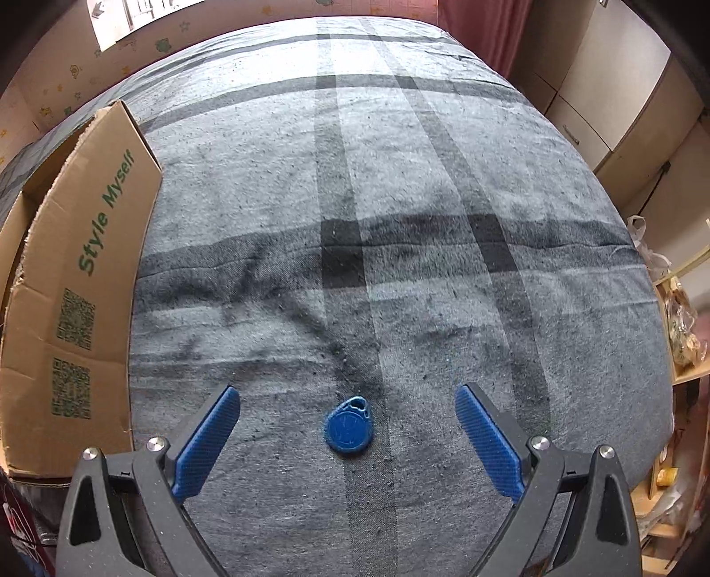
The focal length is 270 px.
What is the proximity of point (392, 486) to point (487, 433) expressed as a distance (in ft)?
0.265

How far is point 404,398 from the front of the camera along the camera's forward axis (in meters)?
0.152

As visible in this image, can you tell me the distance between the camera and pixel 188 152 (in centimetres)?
23.4

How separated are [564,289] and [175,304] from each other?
0.306 metres

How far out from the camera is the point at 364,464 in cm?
13.8

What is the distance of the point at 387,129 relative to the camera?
0.241 meters

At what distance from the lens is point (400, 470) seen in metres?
0.136

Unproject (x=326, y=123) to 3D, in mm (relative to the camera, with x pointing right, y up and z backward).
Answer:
(-26, 199, -245)

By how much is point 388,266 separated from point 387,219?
0.040m

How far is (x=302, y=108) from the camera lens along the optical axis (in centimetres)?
26.0

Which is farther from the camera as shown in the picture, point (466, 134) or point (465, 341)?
point (466, 134)

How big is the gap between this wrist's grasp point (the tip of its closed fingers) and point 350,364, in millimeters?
30

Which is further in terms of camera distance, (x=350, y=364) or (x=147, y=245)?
(x=147, y=245)

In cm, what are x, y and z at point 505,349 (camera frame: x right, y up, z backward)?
(10.3, -2.8, -15.9)

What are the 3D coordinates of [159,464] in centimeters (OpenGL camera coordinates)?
(-5.7, -4.7, -5.7)

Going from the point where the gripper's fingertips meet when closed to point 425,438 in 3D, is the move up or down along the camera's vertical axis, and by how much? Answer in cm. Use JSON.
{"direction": "down", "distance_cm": 4.0}

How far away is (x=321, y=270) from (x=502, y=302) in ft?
0.420

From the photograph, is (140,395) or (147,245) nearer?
(140,395)

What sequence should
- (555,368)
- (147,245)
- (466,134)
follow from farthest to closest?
(466,134)
(147,245)
(555,368)

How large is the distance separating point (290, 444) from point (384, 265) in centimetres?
12.9

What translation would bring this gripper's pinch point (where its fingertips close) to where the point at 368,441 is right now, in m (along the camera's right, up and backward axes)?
(0.009, -0.040, -0.013)

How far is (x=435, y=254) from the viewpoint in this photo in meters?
0.185

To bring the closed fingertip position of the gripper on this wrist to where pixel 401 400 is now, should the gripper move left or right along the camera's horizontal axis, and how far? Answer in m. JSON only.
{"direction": "right", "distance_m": 0.029}

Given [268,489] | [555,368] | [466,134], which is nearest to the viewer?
[268,489]

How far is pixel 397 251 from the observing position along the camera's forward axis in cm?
18.6

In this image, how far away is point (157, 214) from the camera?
0.204 meters

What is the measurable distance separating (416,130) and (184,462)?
321 millimetres
